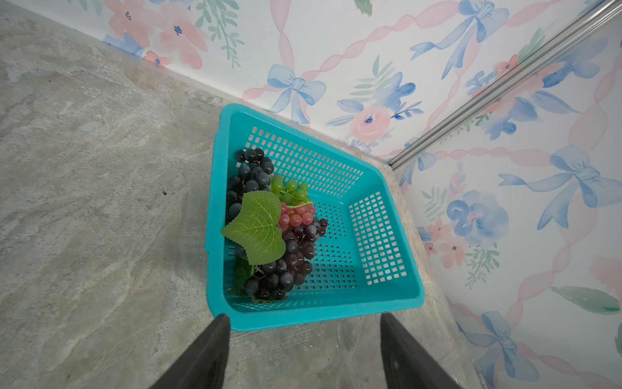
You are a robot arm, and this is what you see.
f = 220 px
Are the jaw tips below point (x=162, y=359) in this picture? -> no
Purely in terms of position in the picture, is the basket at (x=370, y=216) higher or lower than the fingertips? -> higher
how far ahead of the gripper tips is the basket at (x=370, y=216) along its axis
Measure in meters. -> 0.333
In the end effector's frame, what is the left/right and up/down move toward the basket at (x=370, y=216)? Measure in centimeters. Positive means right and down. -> [13.5, 15.1]
